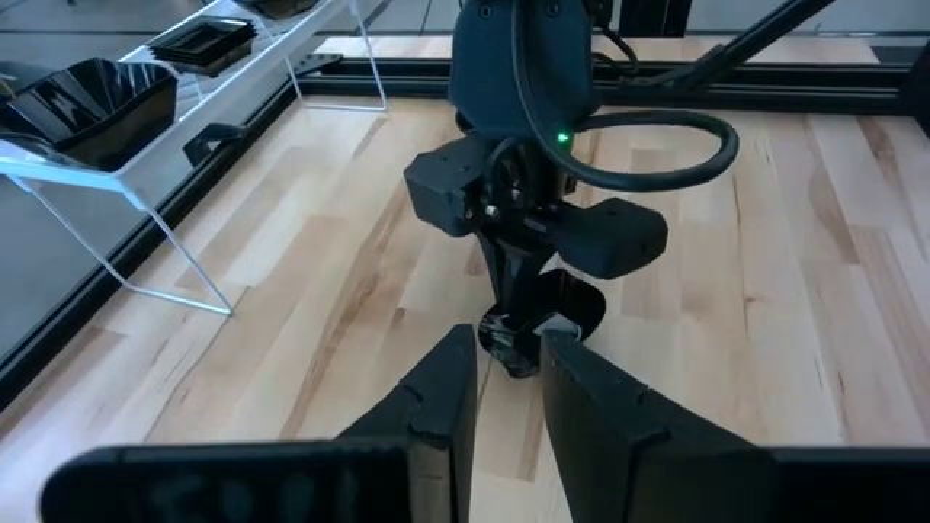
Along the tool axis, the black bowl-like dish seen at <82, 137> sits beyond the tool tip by 173mm.
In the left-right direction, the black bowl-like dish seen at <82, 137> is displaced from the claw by 229mm left.
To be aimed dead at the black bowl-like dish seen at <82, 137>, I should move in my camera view up.
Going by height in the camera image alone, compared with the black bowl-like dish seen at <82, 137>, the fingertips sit lower.
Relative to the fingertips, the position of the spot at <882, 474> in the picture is lower.
